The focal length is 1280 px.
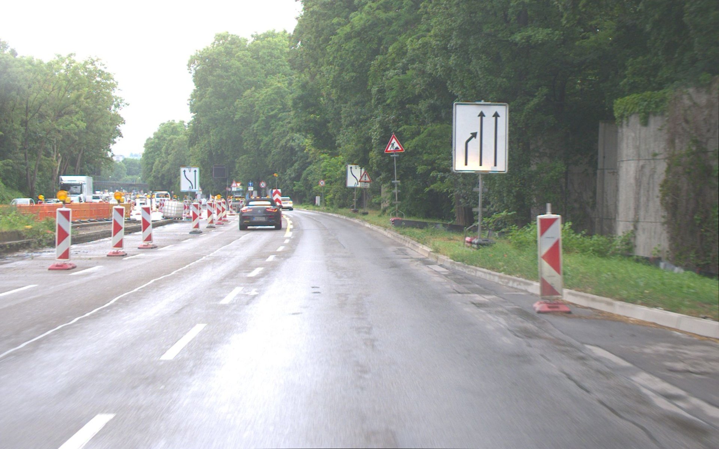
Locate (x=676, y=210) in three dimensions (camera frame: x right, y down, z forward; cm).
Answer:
(761, -23, 3060)

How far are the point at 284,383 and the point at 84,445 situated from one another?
9.61ft

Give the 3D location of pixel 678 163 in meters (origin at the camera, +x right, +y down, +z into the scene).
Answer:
(7.68, -1.35, 30.64)

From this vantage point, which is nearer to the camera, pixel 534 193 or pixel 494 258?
pixel 494 258

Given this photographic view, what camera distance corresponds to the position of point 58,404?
9370 mm

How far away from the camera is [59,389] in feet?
33.1

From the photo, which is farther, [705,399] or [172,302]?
[172,302]

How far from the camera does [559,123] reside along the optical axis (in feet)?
126

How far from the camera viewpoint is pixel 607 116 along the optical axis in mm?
47754

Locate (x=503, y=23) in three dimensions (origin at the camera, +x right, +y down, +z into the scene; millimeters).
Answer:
(4075, -5444, 35825)

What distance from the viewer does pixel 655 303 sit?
1595 cm

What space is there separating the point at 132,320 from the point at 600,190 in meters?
30.6

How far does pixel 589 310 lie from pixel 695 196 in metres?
10.8

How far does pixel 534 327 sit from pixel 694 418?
577cm

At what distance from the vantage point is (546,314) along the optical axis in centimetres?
1646

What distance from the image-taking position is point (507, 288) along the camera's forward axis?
21.1 metres

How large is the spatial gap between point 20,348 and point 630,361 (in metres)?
6.02

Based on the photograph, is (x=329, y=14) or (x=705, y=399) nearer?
(x=705, y=399)

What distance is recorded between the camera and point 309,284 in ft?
70.1

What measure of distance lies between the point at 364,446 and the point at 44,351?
5.39 m

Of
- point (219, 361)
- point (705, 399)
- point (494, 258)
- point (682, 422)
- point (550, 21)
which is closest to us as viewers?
point (682, 422)

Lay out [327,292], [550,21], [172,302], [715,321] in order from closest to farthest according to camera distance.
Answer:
[715,321] < [172,302] < [327,292] < [550,21]

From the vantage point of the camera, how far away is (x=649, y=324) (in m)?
15.0
